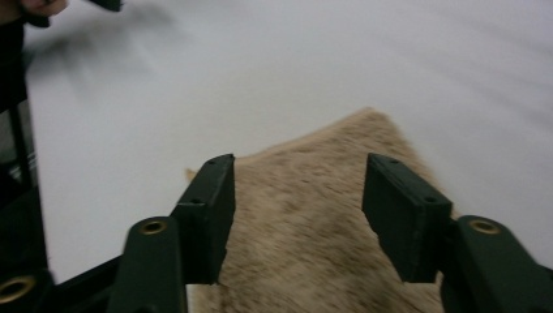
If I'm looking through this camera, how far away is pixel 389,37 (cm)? 24.1cm
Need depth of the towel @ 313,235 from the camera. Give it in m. 0.139m
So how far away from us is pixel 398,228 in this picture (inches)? 3.1in
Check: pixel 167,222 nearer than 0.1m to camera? yes
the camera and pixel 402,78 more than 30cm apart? no
